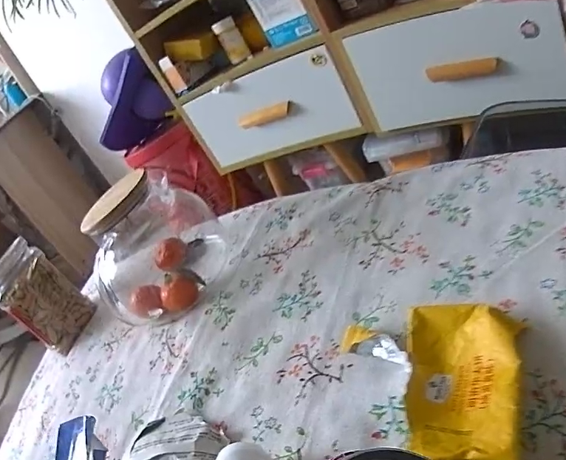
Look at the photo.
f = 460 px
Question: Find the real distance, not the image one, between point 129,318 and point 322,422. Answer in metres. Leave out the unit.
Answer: 0.249

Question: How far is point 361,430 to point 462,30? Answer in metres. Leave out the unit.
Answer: 0.650

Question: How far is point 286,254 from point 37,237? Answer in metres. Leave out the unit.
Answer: 1.455

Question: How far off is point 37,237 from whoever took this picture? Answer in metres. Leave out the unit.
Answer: 1.548

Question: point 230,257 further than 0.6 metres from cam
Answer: No.

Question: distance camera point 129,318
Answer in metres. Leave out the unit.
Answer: 0.433

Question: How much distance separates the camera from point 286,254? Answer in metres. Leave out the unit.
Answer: 0.429

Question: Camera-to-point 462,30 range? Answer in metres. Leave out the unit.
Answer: 0.653

